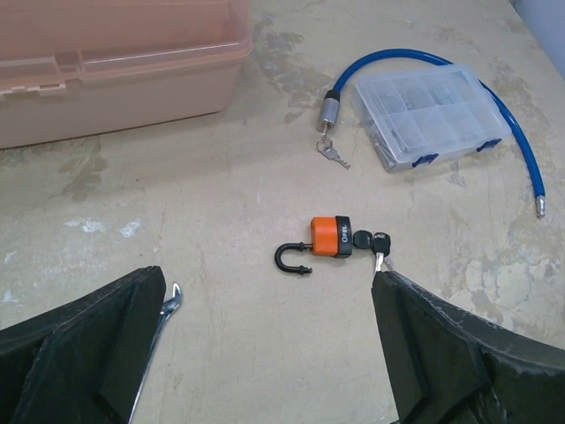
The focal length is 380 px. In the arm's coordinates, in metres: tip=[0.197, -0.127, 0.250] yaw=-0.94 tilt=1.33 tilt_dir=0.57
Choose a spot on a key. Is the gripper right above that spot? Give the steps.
Key: pixel (381, 238)
Going straight down, the gripper lands at: (220, 356)
Error right in the picture ≈ 0.172 m
Error up in the picture ≈ 0.129 m
Picture right, in the arm's axes = (cos(yaw), sin(yaw)) = (cos(-0.94), sin(-0.94)) = (0.590, -0.808)
Picture up, in the arm's axes = (-sin(yaw), cos(yaw)) = (0.808, 0.590)
Move = error right × picture right + error up × picture up = 0.172 × (0.590, -0.808) + 0.129 × (0.808, 0.590) = (0.206, -0.063) m
Goal = tip + move = (0.197, -0.127) + (0.206, -0.063) = (0.403, -0.190) m
Length of the move = √(0.206² + (-0.063)²) = 0.215 m
Lined up (within 0.02 m)? 0.215 ≥ 0.02, so no
